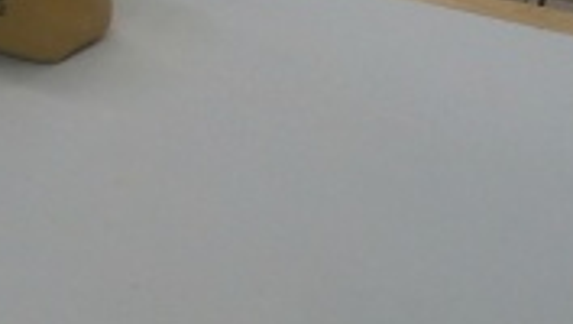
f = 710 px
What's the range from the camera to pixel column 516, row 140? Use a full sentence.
From the viewpoint of this photo, pixel column 516, row 140 is 12.7 inches away.
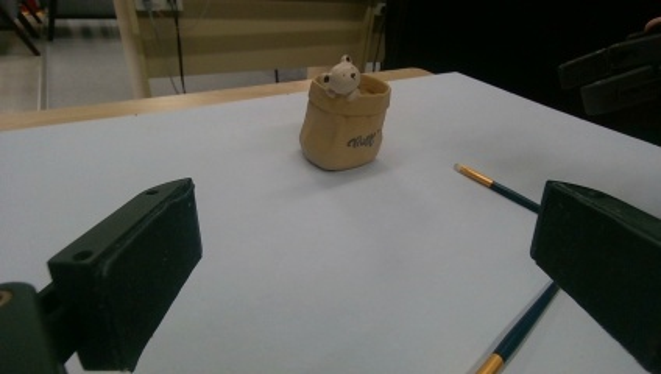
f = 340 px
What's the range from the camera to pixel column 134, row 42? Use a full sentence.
From the viewpoint of this photo, pixel column 134, row 42 is 53.5 inches away.
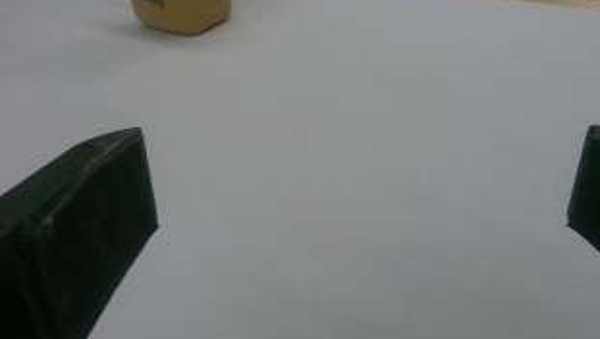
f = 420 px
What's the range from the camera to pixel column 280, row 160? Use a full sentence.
From the viewpoint of this photo, pixel column 280, row 160 is 8.7 inches away.
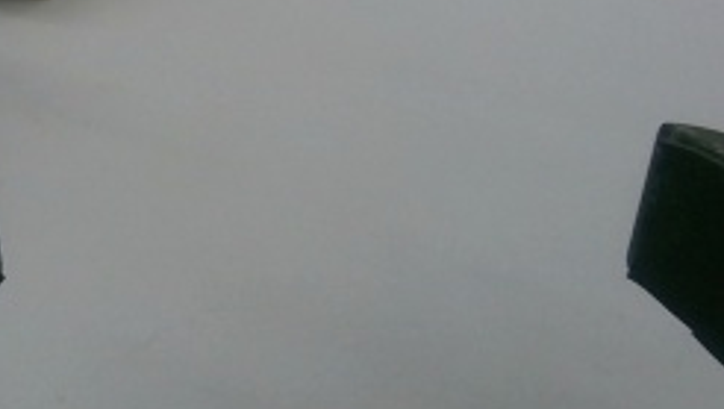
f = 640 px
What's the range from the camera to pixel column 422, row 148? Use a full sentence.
From the viewpoint of this photo, pixel column 422, row 148 is 9.4 inches away.
